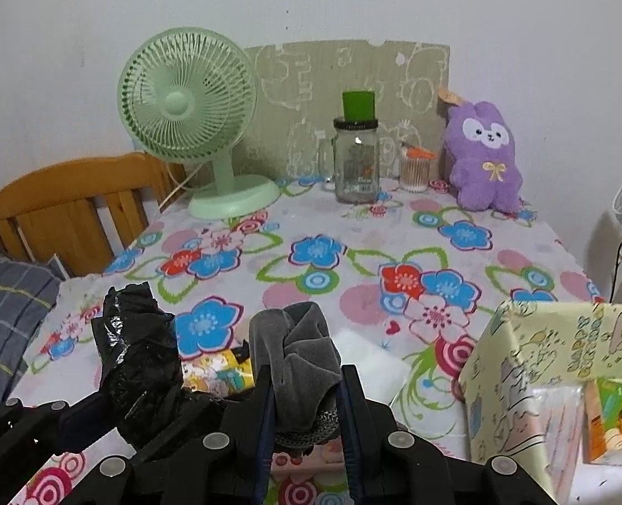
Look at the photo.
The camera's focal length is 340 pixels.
Need depth of the spot at x=450, y=56 from the camera. Use cm.
52.7
Tell me how far into the scene the spot at x=321, y=152 sits, measured from the camera. Use cm.
66.9
45cm: is the spot at x=431, y=330 farther than that from the camera? Return a boolean.
false
How far from the camera would you say the spot at x=343, y=204 is (cm)?
56.8
distance camera the spot at x=577, y=399
Use cm.
19.9
How far off is the spot at x=249, y=315 from whoever took this picture (cm)?
34.5
